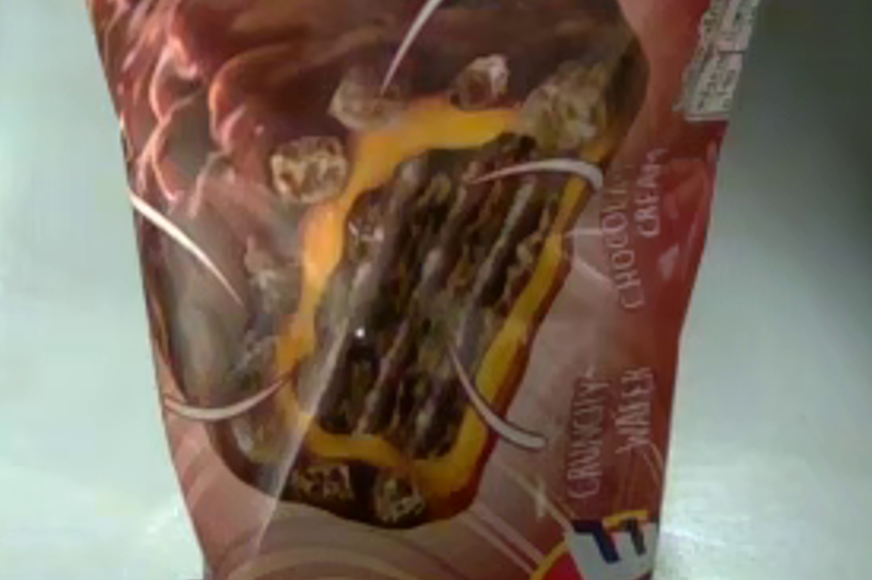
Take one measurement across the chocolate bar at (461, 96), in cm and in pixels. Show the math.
True size ~ 3.5 cm
Endpoints: (130, 164), (643, 60)
Apparent size = sqrt((643 - 130)**2 + (164 - 60)**2) = 523 px
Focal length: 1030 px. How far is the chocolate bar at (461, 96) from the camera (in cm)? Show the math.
Distance = focal length * true size / apparent size = 1030 * 3.5 / 523 = 6.9 cm
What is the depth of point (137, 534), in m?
0.219
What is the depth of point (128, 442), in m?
0.218
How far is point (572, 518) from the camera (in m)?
0.069
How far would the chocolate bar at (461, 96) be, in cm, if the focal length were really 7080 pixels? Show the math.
Distance = focal length * true size / apparent size = 7080 * 3.5 / 523 = 47.4 cm
